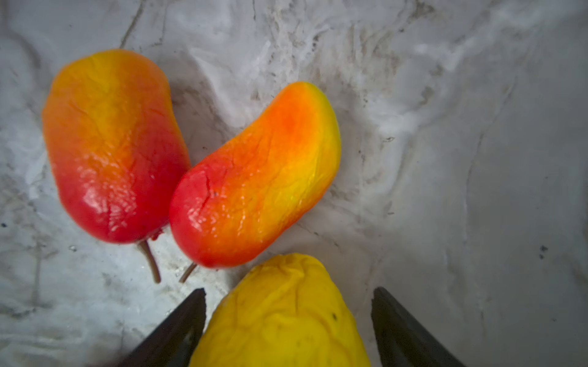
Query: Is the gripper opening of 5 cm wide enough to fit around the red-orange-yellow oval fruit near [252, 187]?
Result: yes
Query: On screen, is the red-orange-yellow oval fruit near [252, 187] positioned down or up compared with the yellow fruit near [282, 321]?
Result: up
